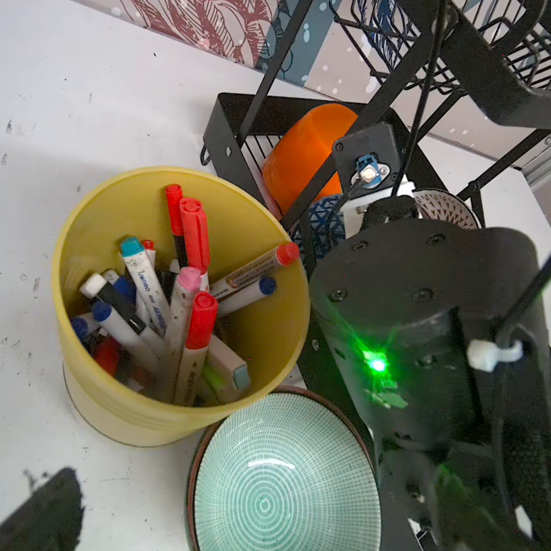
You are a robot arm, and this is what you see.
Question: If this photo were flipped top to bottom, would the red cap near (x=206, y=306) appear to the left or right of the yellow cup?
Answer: Right.

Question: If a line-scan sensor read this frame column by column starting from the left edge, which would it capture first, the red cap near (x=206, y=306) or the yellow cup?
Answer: The yellow cup.

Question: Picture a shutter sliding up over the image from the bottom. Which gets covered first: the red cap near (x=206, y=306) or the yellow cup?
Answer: The red cap.

